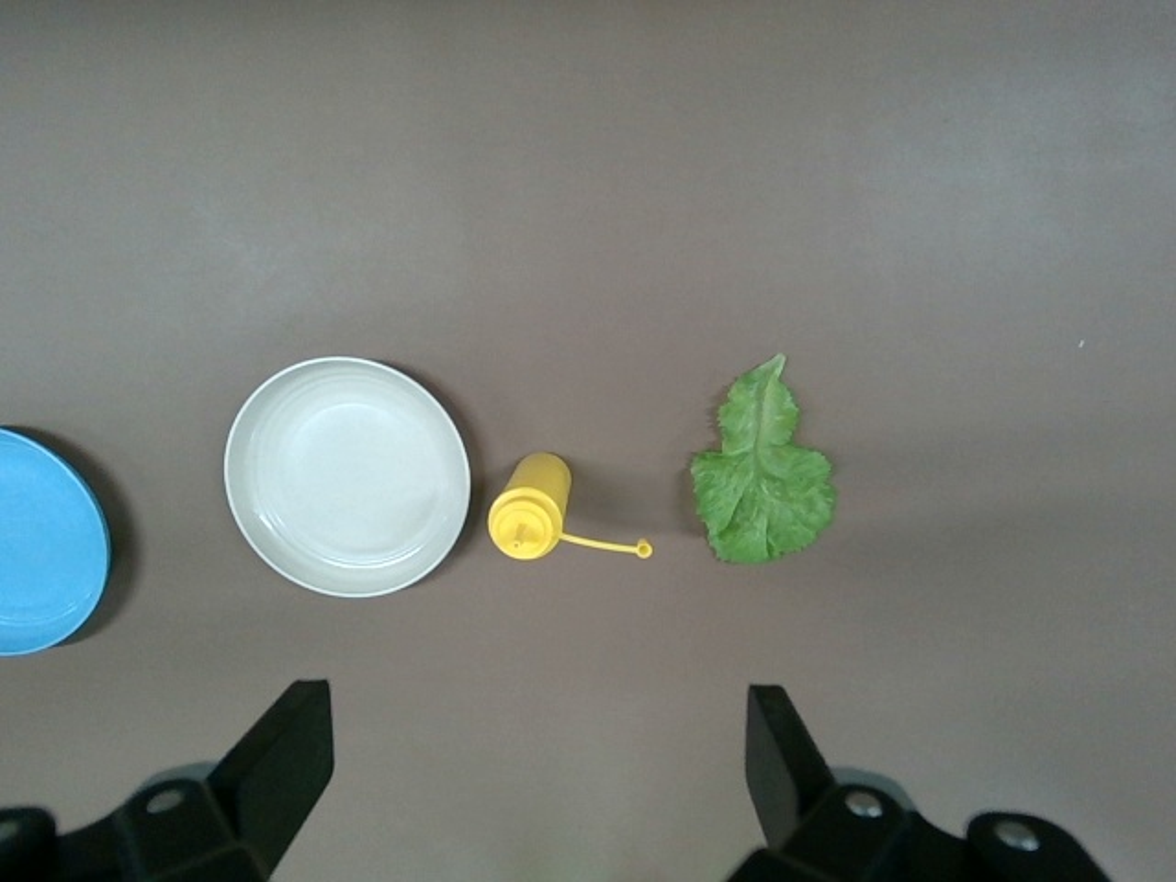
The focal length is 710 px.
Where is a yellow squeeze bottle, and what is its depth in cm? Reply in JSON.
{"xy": [528, 509], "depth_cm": 44.0}
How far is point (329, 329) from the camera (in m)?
0.57
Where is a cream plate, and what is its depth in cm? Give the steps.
Location: (344, 458)
Edges: (225, 476), (469, 476)
Size in pixels = 469 - 225 = 244 px
Real size ≈ 19.7 cm
Distance from the camera = focal length × real size / size in pixels = 710 × 19.7 / 244 = 57.3 cm
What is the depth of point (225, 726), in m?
0.64
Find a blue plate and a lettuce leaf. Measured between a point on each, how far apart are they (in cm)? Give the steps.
Blue plate: at (56, 541), depth ≈ 58.7 cm
Lettuce leaf: at (765, 497), depth ≈ 57.7 cm
Offset across the image ≈ 58.9 cm
Depth offset = 58.7 - 57.7 = 1.0 cm
Straight-line distance = √(offset across the image² + depth offset²) = √(58.9² + 1.0²) = 58.9 cm
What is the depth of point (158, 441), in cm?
59.1
